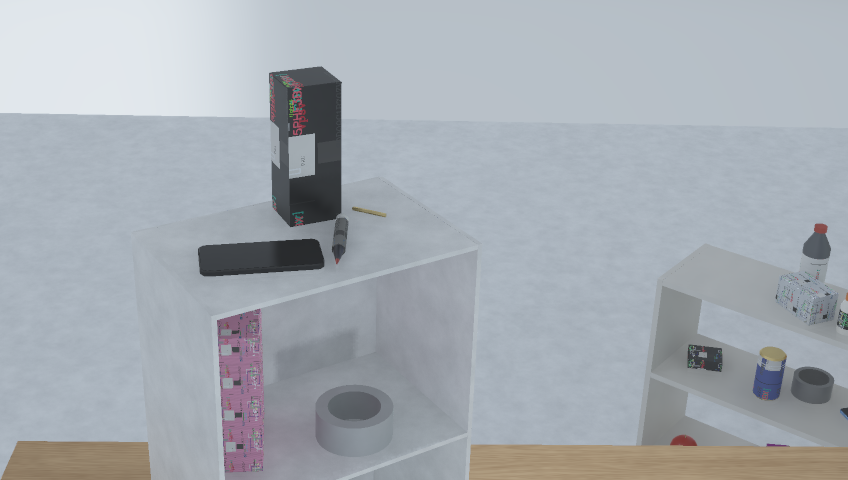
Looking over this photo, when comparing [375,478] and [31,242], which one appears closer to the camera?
[375,478]

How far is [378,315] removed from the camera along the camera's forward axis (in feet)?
6.379

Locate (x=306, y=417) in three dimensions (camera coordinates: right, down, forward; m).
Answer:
(-0.172, 0.260, 1.809)

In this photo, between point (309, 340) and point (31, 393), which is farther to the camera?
point (31, 393)

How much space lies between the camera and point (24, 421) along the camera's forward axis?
3835 mm

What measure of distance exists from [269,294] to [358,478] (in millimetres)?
655

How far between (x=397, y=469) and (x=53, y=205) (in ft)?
11.918

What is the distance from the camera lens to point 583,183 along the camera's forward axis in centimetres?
564.4

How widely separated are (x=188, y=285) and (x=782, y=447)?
128.6 centimetres

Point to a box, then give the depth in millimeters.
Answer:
(306, 145), 1642 millimeters

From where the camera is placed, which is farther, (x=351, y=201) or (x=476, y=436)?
(x=476, y=436)

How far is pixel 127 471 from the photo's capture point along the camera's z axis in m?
2.185

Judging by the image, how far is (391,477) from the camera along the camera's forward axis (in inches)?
80.00

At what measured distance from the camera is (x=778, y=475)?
2233 mm

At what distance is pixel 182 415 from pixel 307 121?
0.424m

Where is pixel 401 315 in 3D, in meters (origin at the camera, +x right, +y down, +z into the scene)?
(-0.034, 0.115, 1.880)

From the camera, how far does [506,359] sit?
4.251 metres

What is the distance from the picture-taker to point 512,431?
12.687 ft
